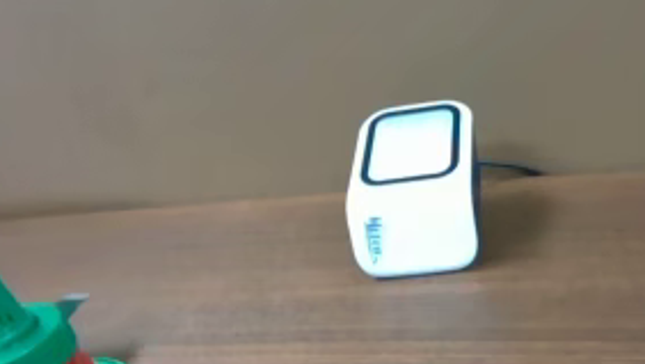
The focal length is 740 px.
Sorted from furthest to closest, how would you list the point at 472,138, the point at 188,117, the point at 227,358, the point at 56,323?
1. the point at 188,117
2. the point at 472,138
3. the point at 227,358
4. the point at 56,323

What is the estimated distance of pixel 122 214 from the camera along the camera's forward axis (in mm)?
797

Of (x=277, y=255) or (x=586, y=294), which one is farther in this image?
(x=277, y=255)

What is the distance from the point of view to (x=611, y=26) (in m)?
0.545

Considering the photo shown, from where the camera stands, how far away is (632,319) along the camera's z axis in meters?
0.405

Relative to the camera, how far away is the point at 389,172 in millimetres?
527

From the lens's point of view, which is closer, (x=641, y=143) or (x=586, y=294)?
(x=586, y=294)

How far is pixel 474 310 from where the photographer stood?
461 millimetres

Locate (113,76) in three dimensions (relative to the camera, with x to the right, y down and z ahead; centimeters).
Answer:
(-19.1, -9.8, 73.9)

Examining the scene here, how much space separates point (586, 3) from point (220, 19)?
12.31 inches

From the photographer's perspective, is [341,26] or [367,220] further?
[341,26]

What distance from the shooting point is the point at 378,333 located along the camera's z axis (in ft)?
1.533

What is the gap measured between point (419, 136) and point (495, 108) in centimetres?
9.9

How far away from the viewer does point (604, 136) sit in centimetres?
58.4

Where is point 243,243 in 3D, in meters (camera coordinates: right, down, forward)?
(-0.064, 0.053, 0.651)

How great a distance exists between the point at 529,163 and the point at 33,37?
1.574 ft

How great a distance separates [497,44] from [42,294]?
0.429 metres

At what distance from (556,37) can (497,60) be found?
52mm

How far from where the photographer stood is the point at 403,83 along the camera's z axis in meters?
0.631

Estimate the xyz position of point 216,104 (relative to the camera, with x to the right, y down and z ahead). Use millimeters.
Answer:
(-94, -71, 711)

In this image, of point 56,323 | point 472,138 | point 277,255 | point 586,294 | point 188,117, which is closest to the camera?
point 56,323

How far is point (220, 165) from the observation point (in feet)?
2.427

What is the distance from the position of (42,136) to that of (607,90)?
55.8cm
